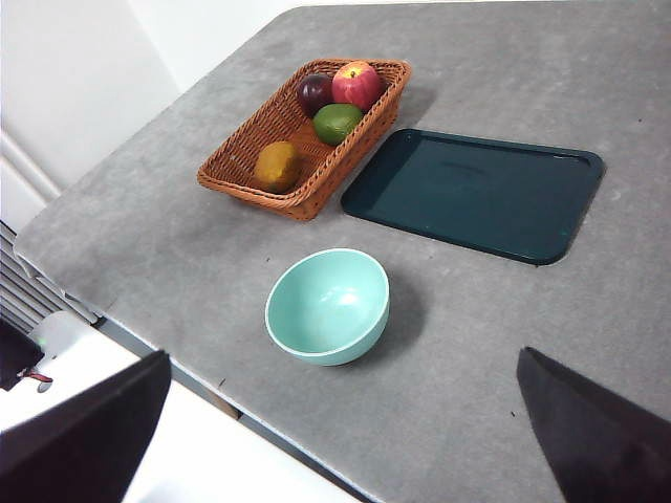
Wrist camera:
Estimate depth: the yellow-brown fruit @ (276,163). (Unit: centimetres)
60.4cm.
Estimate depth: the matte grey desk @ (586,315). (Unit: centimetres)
41.0cm.
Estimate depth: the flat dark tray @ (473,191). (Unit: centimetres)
54.1cm.
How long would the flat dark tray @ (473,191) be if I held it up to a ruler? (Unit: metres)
0.270m.
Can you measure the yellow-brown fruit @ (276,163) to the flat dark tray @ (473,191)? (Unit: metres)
0.246m.
